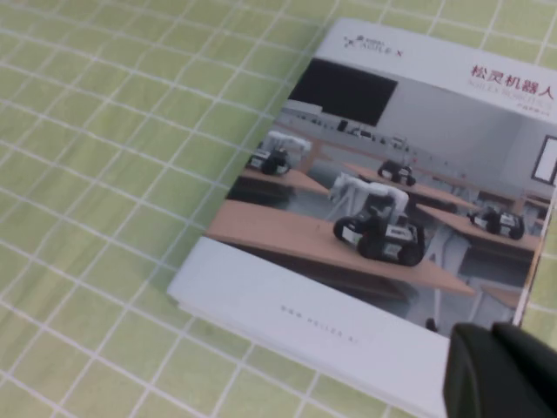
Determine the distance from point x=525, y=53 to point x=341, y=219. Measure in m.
0.235 metres
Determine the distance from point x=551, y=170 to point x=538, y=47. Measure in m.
0.138 metres
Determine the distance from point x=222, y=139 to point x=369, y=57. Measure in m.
0.145 metres
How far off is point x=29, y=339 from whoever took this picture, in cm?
The depth is 39.0 centimetres.
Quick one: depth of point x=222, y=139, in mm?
459 millimetres, roughly.
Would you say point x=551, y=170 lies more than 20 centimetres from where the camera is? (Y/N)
Y.
